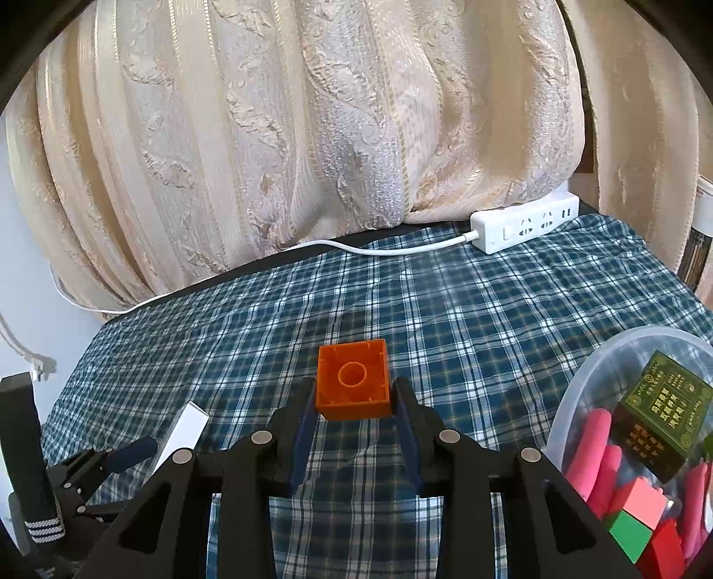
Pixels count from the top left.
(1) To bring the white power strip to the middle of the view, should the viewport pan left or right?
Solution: Right
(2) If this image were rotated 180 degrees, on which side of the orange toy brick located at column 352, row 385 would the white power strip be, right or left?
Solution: Left
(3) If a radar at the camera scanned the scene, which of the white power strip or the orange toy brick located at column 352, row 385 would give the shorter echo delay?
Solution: The orange toy brick
